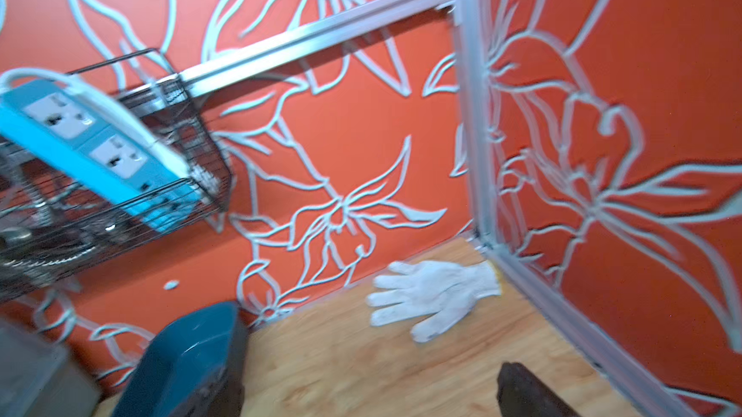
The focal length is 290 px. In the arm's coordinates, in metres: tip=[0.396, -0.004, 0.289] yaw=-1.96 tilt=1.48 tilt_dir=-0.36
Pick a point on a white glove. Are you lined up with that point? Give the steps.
White glove: pixel (434, 294)
Where the gripper would land if lowered vertically: below the image
Error right in the image ~ 0.030 m
Error up in the image ~ 0.278 m
Image right, in the arm's axes = (cos(yaw), sin(yaw)) = (cos(-1.96), sin(-1.96)) = (-0.379, -0.925)
Image up, in the arm's axes = (-sin(yaw), cos(yaw)) = (0.925, -0.379)
Move = error right * image right + error up * image up = 0.030 * (-0.379, -0.925) + 0.278 * (0.925, -0.379) = (0.246, -0.133) m
Target = tip + move = (0.396, -0.004) + (0.246, -0.133) = (0.642, -0.137) m
Length of the move = sqrt(0.246**2 + (-0.133)**2) = 0.280 m
Lined up (within 0.02 m)? 0.280 >= 0.02, so no
